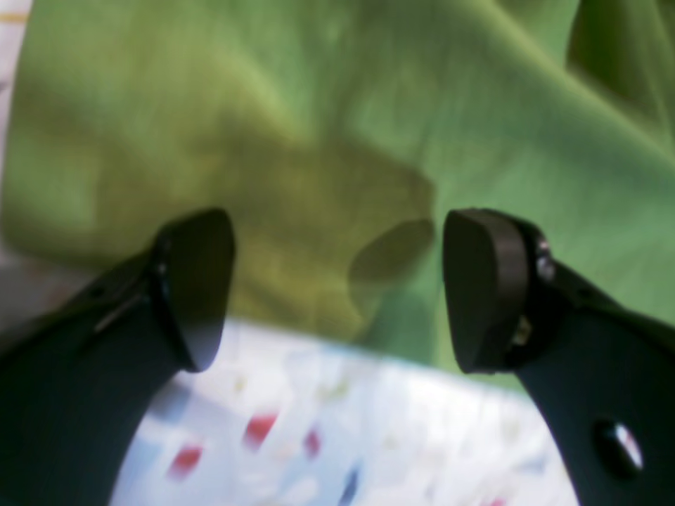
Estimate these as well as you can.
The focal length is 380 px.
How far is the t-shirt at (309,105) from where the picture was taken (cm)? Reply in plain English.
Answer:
The distance between the lens and the t-shirt at (309,105) is 10.9 cm.
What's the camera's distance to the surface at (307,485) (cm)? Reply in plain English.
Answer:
The surface at (307,485) lies at roughly 11.8 cm from the camera.
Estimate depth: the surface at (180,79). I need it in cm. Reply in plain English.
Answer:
In this image, the depth of the surface at (180,79) is roughly 9.9 cm.
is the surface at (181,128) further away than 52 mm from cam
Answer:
yep
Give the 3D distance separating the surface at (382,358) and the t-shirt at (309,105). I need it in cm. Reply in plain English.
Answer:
The t-shirt at (309,105) lies at a distance from the surface at (382,358) of about 7.9 cm.
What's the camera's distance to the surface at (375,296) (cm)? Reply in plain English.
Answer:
The depth of the surface at (375,296) is 11.8 cm.
